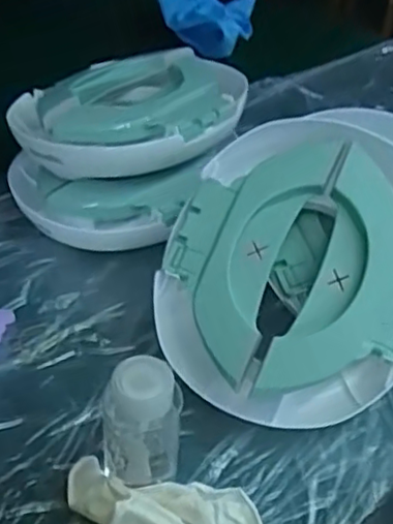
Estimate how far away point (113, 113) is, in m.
0.765
